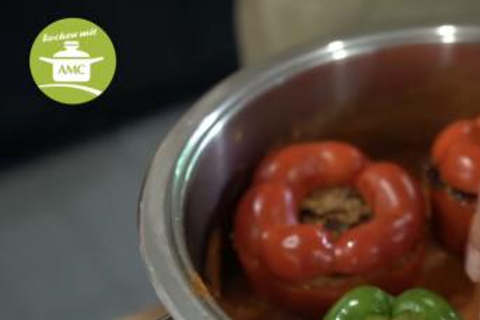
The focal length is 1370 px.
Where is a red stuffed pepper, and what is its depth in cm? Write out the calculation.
Position in the image: (328, 225)
Endpoints: (234, 236), (424, 215)
Size in pixels = √((424 − 234)² + (236 − 215)²) = 191 px
True size ≈ 8.8 cm
Distance from the camera = focal length × true size / size in pixels = 1370 × 8.8 / 191 = 63.1 cm
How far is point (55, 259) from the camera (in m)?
0.891
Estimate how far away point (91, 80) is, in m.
0.553
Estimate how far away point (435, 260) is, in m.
0.674
